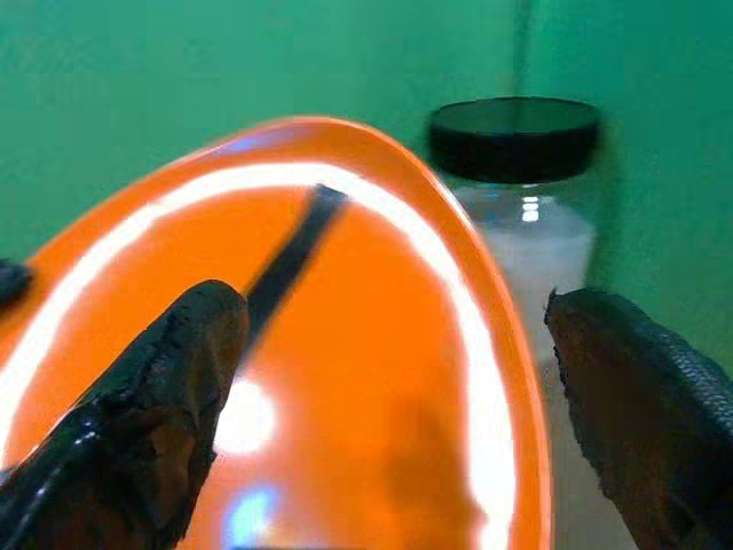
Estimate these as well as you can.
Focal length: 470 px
- For this image, determine the depth of the point at (21, 80). (Unit: millimetres)
- 262 mm
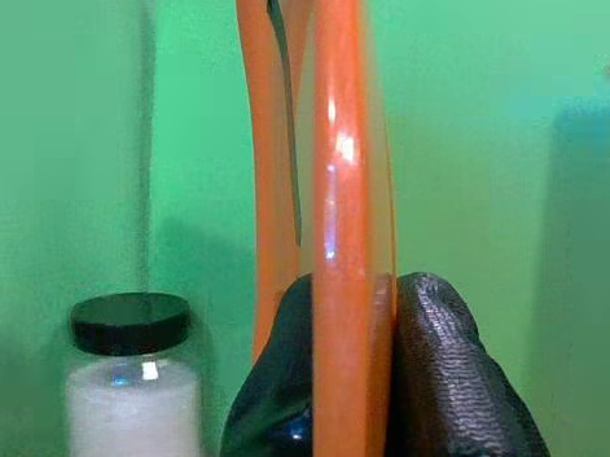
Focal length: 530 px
- For this image, determine the depth of the point at (430, 295). (Unit: millimetres)
- 76 mm
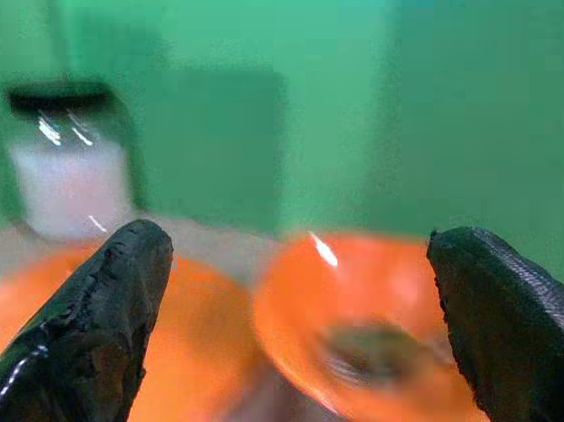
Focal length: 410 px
- For this image, determine the depth of the point at (230, 258). (Unit: millimetres)
- 420 mm
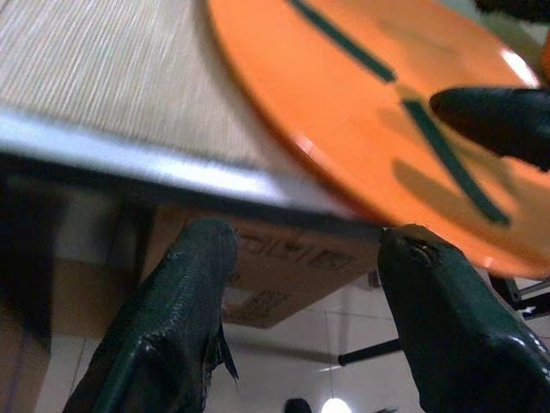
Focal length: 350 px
- For this image, determine the depth of the point at (457, 47). (Unit: millimetres)
- 244 mm
